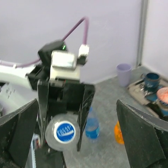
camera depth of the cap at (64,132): 0.187m
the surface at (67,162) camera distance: 0.564m
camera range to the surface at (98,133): 0.573m
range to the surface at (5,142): 0.081m
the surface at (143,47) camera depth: 0.965m
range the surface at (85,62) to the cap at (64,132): 0.122m
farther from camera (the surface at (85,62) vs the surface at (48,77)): the surface at (48,77)
